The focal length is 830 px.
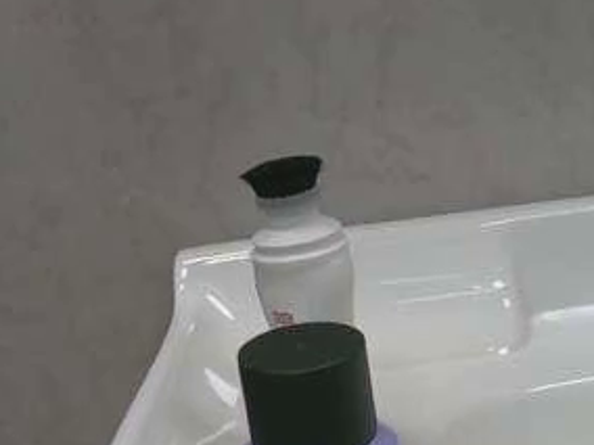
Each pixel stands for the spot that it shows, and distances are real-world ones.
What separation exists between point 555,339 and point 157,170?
0.272m

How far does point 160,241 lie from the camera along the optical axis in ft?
1.815

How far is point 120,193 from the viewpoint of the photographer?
1.794 ft

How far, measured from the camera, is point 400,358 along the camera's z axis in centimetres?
48.4

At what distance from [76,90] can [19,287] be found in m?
0.137

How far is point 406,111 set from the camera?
0.528 m

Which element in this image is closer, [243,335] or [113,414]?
[243,335]

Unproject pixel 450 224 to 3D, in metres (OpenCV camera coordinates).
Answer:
(0.099, 0.002, 0.527)

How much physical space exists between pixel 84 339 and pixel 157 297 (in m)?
0.061

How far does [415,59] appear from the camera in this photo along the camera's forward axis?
521 mm

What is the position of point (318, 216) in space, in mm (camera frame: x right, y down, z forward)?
(9, -2, 330)

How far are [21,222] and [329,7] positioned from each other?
0.239 meters

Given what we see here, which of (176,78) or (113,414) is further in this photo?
(113,414)

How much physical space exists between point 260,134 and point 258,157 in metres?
0.014

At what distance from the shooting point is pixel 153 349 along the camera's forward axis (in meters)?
0.572

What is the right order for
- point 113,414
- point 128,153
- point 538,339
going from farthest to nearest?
point 113,414
point 128,153
point 538,339

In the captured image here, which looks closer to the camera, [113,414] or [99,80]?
[99,80]

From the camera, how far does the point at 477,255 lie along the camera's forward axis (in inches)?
20.32

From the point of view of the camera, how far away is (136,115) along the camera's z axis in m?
0.535

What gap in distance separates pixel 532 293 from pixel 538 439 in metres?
0.114

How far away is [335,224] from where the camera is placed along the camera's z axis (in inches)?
13.12

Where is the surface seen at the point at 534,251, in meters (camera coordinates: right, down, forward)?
(0.152, 0.019, 0.518)

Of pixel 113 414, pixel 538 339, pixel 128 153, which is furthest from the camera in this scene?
pixel 113 414
